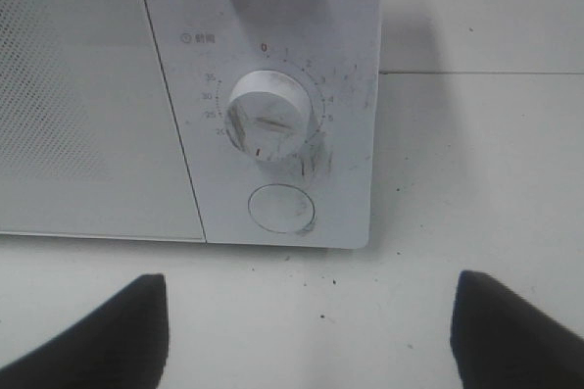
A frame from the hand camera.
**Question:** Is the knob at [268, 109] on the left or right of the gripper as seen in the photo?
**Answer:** Relative to the end effector, the knob at [268, 109] falls on the left.

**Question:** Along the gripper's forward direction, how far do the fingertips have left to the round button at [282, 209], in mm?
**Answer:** Projected onto the approach axis, the distance from the fingertips to the round button at [282, 209] comes to 137 millimetres.

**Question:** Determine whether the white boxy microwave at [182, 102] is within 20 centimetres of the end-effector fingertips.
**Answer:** Yes

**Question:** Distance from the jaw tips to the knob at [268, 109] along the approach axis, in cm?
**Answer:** Along the gripper's pointing direction, the knob at [268, 109] lies ahead of the fingertips by 9.9 centimetres.

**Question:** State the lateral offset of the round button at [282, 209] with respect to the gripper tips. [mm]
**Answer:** The lateral shift required before the jaws line up with the round button at [282, 209] is 12 millimetres to the left.

